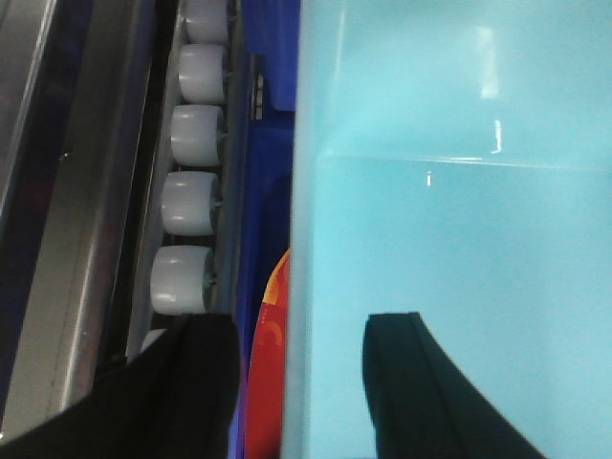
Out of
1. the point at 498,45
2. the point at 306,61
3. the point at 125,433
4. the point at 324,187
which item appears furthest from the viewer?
the point at 324,187

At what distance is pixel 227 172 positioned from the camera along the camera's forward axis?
256mm

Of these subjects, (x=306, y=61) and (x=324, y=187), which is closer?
(x=306, y=61)

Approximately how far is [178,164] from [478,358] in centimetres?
17.5

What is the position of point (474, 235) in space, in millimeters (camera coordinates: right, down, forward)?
(83, 12, 219)

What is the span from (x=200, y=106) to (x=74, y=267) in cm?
10.6

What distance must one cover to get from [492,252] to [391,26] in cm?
11.0

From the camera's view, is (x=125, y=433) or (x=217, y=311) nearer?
(x=125, y=433)

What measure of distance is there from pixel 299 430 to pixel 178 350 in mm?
38

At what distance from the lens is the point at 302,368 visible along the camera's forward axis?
10.9 centimetres

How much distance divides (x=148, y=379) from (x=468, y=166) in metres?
0.19

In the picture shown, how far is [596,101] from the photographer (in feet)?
0.73

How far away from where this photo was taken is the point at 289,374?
0.11 meters

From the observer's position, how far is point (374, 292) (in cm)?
22.0

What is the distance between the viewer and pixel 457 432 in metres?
0.07

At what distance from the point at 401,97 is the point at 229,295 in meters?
0.13

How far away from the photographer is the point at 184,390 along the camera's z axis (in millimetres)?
81

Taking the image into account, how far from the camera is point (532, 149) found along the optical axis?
229 millimetres

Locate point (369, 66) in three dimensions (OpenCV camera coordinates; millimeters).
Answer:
(33, -62, 207)

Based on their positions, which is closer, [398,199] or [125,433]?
[125,433]

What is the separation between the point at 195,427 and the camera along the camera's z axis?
7.3 centimetres

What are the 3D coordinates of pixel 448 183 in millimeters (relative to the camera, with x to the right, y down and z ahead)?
(75, -13, 229)

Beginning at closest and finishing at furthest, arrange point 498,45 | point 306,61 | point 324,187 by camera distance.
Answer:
point 306,61 < point 498,45 < point 324,187
